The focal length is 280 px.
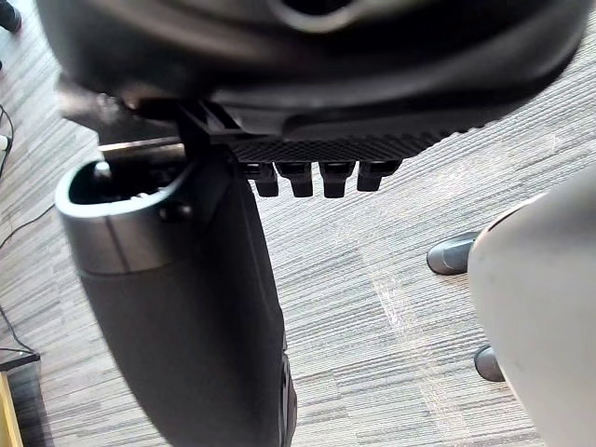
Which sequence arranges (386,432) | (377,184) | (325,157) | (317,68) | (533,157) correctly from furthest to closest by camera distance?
(386,432)
(533,157)
(377,184)
(325,157)
(317,68)

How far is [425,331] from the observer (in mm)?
550

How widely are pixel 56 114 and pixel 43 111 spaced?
9.9cm

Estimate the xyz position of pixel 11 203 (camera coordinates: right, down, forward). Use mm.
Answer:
(-1205, -101, 1140)

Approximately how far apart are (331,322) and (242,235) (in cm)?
60.3

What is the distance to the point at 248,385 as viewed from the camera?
0.058 metres

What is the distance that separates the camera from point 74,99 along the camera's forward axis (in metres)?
0.047

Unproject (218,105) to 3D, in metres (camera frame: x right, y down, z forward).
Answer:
(-0.016, -0.023, 0.053)

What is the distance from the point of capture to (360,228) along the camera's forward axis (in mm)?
596

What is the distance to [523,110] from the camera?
0.493 meters

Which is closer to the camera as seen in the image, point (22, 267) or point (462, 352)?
point (462, 352)

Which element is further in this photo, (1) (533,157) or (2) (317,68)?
(1) (533,157)

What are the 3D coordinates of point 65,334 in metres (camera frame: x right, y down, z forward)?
(-0.835, 0.377, 0.979)

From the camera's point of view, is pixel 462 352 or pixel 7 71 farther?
pixel 7 71

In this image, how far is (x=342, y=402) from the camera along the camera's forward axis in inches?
23.96

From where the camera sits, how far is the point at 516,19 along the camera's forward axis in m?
0.038

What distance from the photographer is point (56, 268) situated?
1.009 m

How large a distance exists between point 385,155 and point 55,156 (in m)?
1.361

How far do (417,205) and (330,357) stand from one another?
0.376 m

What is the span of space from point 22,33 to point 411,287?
187.5cm

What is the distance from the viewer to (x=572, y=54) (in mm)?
46

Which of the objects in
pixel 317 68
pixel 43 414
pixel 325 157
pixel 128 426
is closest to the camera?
pixel 317 68

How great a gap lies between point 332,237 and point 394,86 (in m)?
0.579
